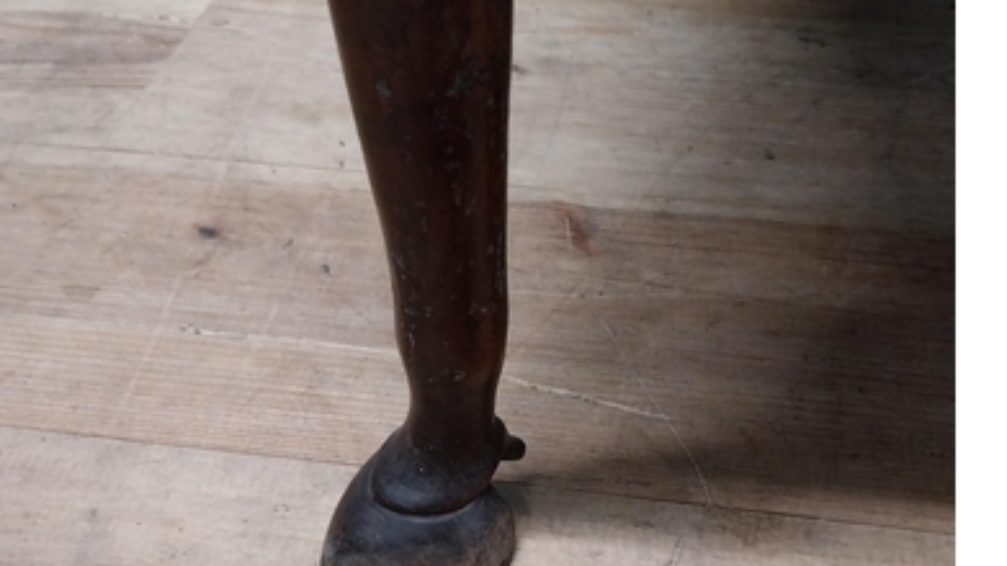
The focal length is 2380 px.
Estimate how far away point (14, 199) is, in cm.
96.3
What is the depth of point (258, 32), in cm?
107.3
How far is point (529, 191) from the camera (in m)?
0.952
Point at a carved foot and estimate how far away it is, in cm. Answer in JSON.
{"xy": [415, 544], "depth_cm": 76.4}
